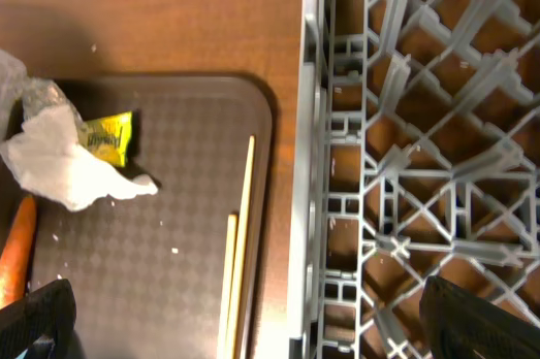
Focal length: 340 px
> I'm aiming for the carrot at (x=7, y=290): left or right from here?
Left.
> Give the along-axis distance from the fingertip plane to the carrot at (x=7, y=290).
0.185 m.
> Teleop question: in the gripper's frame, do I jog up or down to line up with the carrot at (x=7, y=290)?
Down.
